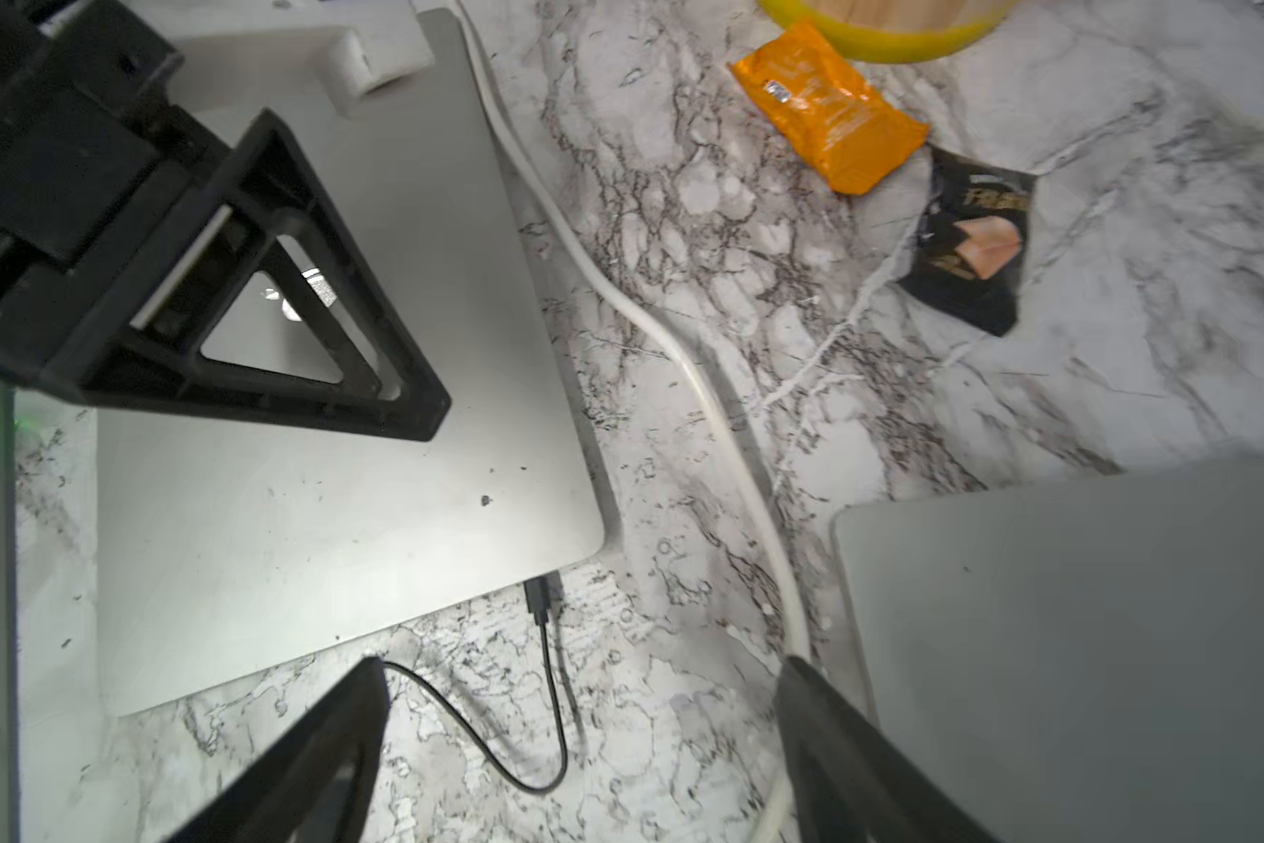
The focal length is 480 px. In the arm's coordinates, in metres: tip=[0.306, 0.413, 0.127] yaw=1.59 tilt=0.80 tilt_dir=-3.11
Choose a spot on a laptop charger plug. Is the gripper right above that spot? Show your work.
Laptop charger plug: pixel (542, 594)
Where the gripper would land: (593, 640)
Error right in the picture ≈ -0.022 m
Error up in the picture ≈ 0.016 m
Picture right, in the arm's axes = (cos(yaw), sin(yaw)) = (cos(1.59), sin(1.59)) = (-0.019, 1.000)
Picture up, in the arm's axes = (-sin(yaw), cos(yaw)) = (-1.000, -0.019)
Move = error right × picture right + error up × picture up = -0.022 × (-0.019, 1.000) + 0.016 × (-1.000, -0.019) = (-0.016, -0.022) m
New position = tip + move = (0.306, 0.413) + (-0.016, -0.022) = (0.290, 0.391) m
Distance to move = √((-0.016)² + (-0.022)²) = 0.027 m
Lined up (within 0.02 m)? 0.027 ≥ 0.02, so no
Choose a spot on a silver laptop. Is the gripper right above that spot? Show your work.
Silver laptop: pixel (332, 536)
Where the gripper would land: (593, 640)
Error right in the picture ≈ -0.111 m
Error up in the picture ≈ 0.038 m
Picture right, in the arm's axes = (cos(yaw), sin(yaw)) = (cos(1.59), sin(1.59)) = (-0.019, 1.000)
Picture up, in the arm's axes = (-sin(yaw), cos(yaw)) = (-1.000, -0.019)
Move = error right × picture right + error up × picture up = -0.111 × (-0.019, 1.000) + 0.038 × (-1.000, -0.019) = (-0.036, -0.112) m
New position = tip + move = (0.306, 0.413) + (-0.036, -0.112) = (0.270, 0.301) m
Distance to move = √((-0.036)² + (-0.112)²) = 0.118 m
Lined up (within 0.02 m)? 0.118 ≥ 0.02, so no
